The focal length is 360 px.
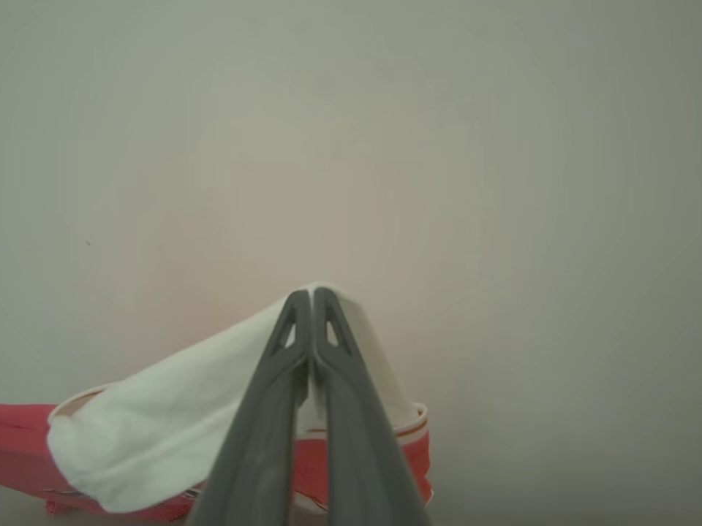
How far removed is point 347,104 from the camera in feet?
1.02

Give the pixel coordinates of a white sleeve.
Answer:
[177,408]

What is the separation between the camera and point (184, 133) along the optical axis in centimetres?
35.9

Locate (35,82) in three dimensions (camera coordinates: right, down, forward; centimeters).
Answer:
(-37.3, -21.6, 39.5)

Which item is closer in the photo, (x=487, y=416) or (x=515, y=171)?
(x=515, y=171)

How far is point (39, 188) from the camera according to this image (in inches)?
16.76

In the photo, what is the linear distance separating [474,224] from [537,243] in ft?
0.18

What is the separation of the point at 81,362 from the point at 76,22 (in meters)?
0.45

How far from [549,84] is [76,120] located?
0.48 metres

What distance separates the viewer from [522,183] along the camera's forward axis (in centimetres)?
30.4

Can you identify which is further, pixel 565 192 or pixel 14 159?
pixel 14 159

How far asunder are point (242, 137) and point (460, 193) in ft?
0.68

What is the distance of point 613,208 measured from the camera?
298mm

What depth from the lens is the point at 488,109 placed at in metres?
0.29

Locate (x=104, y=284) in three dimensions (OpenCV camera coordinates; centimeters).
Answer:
(-33.6, 2.8, 45.5)

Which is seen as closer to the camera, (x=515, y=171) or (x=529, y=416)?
(x=515, y=171)

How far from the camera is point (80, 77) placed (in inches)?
15.23

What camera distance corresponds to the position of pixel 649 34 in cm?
26.6
